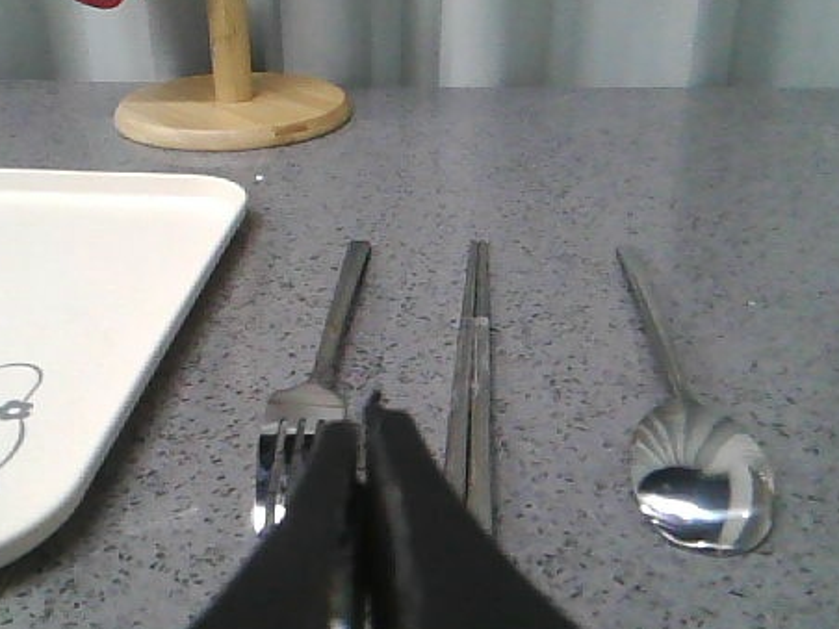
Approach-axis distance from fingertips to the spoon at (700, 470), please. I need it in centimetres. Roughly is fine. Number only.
12
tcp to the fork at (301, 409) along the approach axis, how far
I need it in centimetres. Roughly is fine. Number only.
13
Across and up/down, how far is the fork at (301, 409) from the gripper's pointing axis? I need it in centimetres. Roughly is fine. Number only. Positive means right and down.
-2, +7
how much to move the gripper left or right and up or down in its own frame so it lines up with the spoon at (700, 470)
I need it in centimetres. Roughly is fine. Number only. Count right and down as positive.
+9, +8
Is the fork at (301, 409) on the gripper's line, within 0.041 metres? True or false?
false
